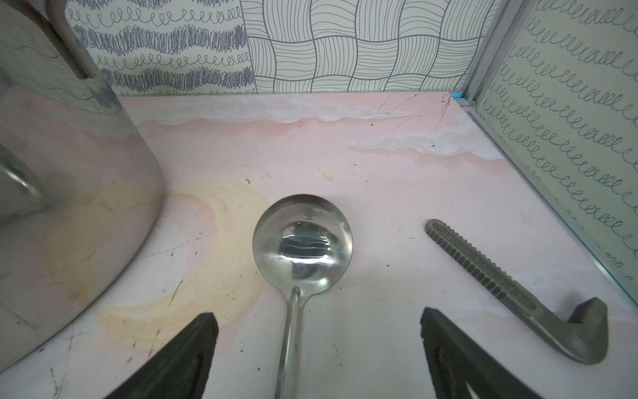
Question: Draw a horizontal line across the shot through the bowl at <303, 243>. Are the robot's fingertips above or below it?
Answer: below

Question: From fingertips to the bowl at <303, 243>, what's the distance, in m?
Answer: around 0.073 metres

